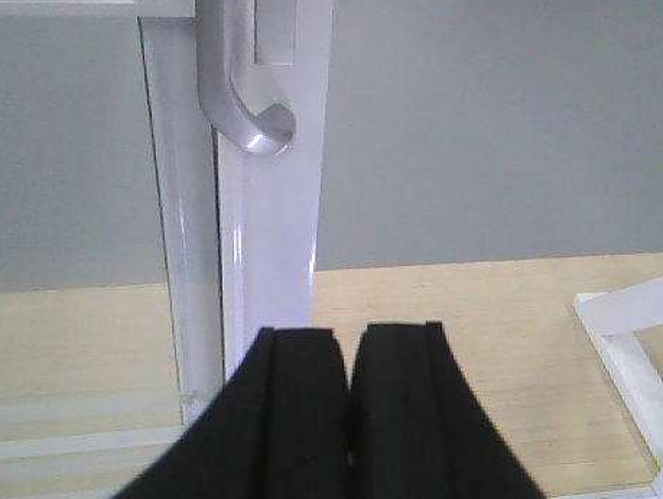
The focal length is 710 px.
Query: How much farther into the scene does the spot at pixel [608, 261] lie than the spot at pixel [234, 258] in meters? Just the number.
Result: 0.94
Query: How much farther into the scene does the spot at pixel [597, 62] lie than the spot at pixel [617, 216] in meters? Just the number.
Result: 0.59
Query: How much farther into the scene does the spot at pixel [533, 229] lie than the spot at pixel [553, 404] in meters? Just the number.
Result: 0.37
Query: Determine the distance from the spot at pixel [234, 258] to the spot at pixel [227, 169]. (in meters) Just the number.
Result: 0.09
